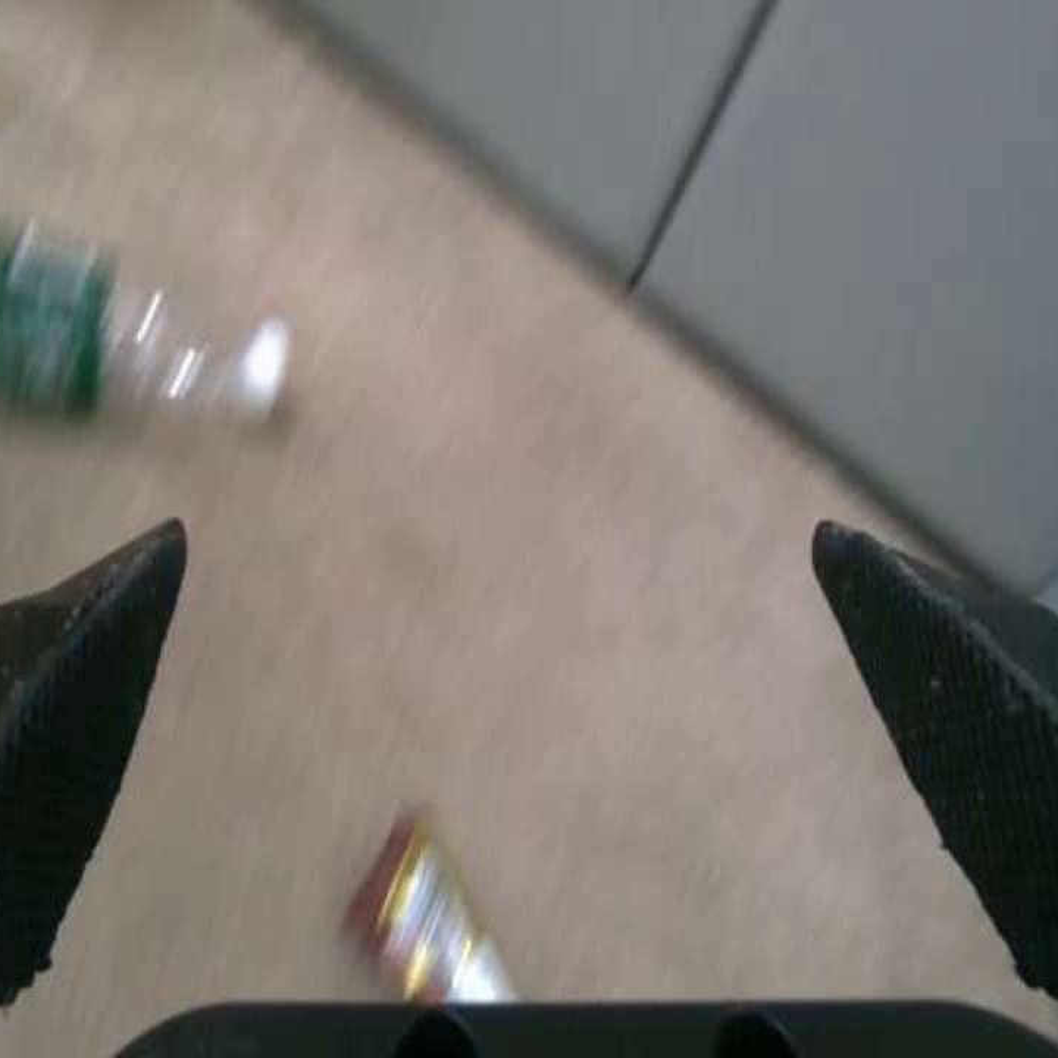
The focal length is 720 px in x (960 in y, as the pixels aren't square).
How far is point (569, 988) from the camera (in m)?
0.317
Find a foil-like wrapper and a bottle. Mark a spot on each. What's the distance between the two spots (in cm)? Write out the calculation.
Foil-like wrapper: at (410, 913), depth ≈ 29.5 cm
Bottle: at (28, 310), depth ≈ 34.3 cm
Difference across the image ≈ 27.2 cm
Depth difference = 34.3 − 29.5 = 4.8 cm
Distance = √(difference across the image² + depth difference²) = √(27.2² + 4.8²) = 27.6 cm
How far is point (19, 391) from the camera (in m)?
0.355
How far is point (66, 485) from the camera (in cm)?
35.9
